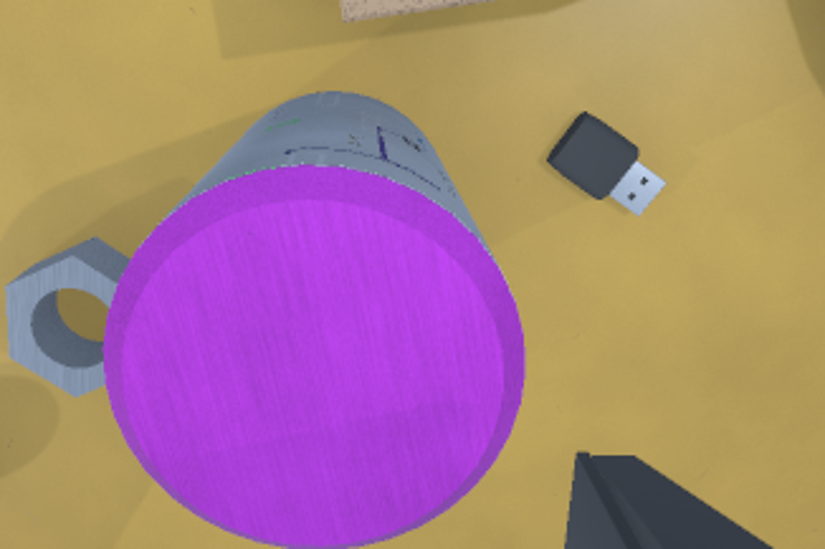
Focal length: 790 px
Robot, how far are your fingertips from the can, in centimeters?
The separation between the fingertips and the can measures 3.0 cm.
Left/right offset of the nut with respect to the end effector, in centimeters?
The off-center distance of the nut from the gripper centerline is 8.2 cm to the left.
What's the hand-relative offset to the plug, in centimeters?
The move that takes the tool tip to the plug, in its own frame, is 8.1 cm to the right, 1.9 cm up and 14.0 cm forward.
What about the point at (x=446, y=481), within 6 cm of the jaw tips?
yes
Looking down the gripper's axis, how far ahead of the tips is the nut, in centimeters?
For the fingertips to be even with the nut, the arm must advance 13.9 cm.
